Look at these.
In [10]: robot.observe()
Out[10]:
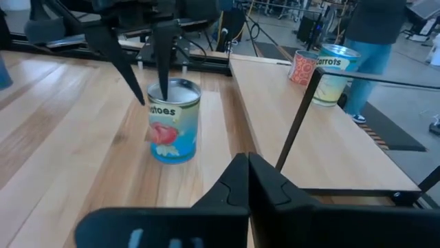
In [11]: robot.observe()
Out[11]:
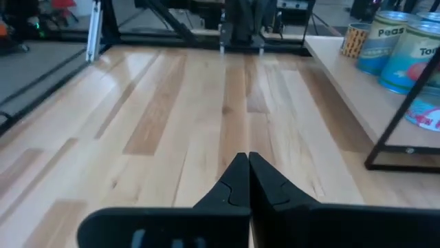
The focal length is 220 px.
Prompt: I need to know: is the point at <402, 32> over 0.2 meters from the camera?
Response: yes

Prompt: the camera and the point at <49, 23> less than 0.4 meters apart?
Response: no

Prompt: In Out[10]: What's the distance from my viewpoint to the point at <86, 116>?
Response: I'd estimate 0.363 meters.

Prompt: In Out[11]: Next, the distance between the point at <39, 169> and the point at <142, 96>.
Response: Best guess: 0.198 meters.

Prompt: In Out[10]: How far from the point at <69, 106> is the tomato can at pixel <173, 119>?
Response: About 0.233 meters apart.

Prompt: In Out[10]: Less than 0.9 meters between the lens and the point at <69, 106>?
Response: yes

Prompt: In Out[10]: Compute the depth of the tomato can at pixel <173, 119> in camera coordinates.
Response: Looks like 0.265 meters.

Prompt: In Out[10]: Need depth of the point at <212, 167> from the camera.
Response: 0.317 meters, roughly.

